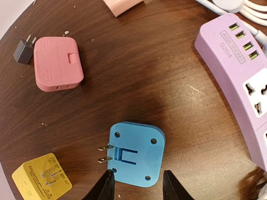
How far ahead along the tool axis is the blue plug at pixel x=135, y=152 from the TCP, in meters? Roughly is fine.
0.04 meters.
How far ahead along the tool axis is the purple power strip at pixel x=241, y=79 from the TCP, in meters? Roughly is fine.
0.03 meters.
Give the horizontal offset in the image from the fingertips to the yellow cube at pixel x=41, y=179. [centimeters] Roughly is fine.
Left: 12 centimeters.
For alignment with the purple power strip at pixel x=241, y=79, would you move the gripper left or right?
Right.
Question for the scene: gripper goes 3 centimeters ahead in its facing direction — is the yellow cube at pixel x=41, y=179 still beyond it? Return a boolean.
False
